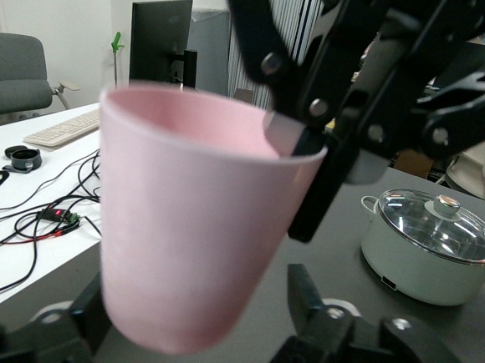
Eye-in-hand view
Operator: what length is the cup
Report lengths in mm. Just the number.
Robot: 96
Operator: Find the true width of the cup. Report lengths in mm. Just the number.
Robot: 57
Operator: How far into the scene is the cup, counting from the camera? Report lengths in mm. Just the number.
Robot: 83
